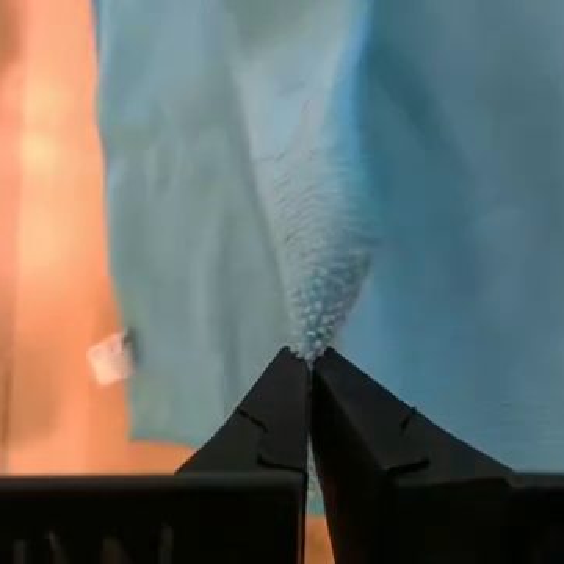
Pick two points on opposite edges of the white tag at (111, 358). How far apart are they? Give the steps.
Physical size ≈ 2.4 cm
Edges: (105, 338), (119, 380)
Size in pixels = √((119 - 105)² + (380 - 338)²) = 44 px
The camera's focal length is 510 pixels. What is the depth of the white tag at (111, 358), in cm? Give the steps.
Distance = focal length · physical size / size in pixels = 510 · 2.4 / 44 = 27.8 cm
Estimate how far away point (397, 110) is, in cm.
16.1
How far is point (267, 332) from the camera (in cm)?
20.7
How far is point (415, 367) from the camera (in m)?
0.164
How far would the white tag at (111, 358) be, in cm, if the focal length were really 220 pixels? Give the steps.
Distance = focal length · physical size / size in pixels = 220 · 2.4 / 44 = 12.0 cm
